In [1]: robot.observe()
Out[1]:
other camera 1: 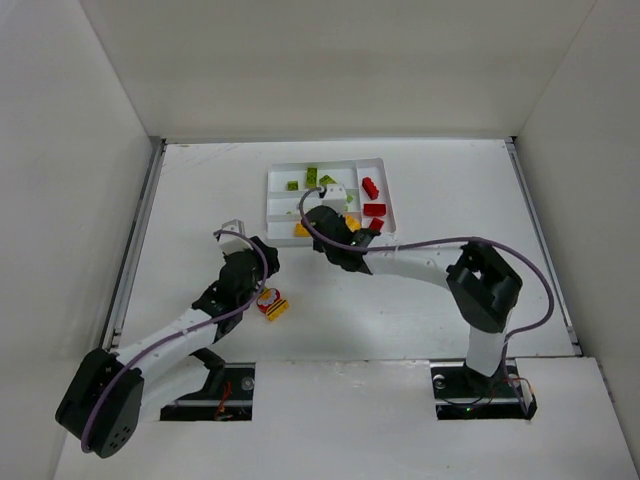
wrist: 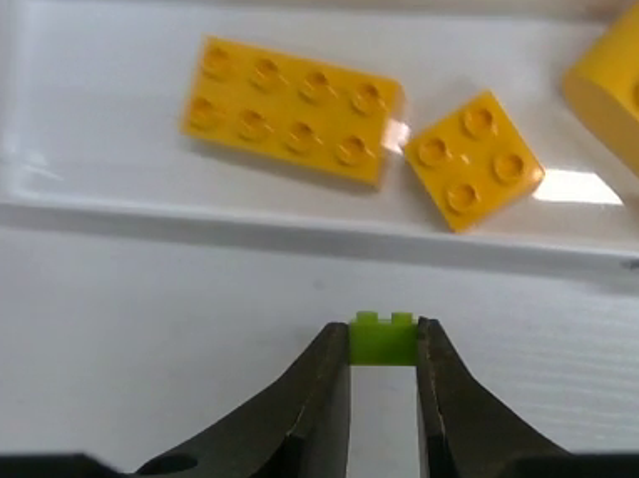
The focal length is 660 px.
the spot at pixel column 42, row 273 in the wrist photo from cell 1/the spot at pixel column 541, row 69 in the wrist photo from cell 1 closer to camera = spot at pixel column 541, row 69 in the wrist photo from cell 1
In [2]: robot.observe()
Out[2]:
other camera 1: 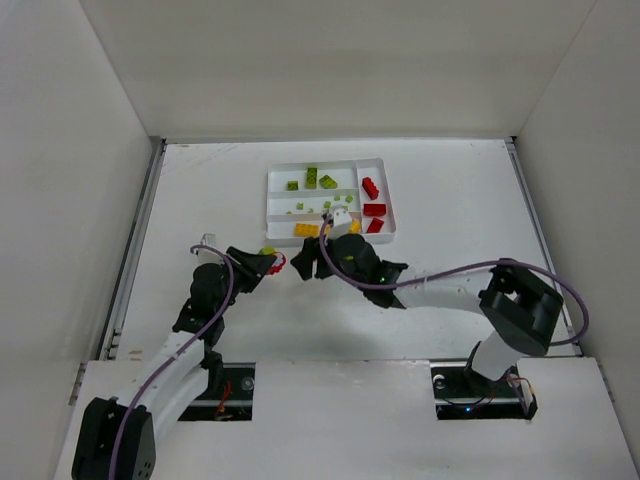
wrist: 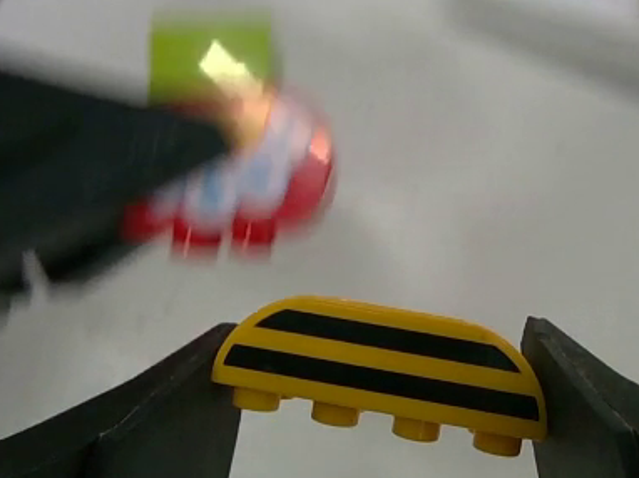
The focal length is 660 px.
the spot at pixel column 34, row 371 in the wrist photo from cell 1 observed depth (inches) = 9.5
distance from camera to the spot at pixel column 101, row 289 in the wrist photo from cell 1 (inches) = 9.4
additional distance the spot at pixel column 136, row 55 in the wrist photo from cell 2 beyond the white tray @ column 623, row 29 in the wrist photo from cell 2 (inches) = 6.4
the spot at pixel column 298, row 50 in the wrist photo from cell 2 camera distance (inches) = 13.3
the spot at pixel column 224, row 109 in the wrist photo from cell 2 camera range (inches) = 7.1
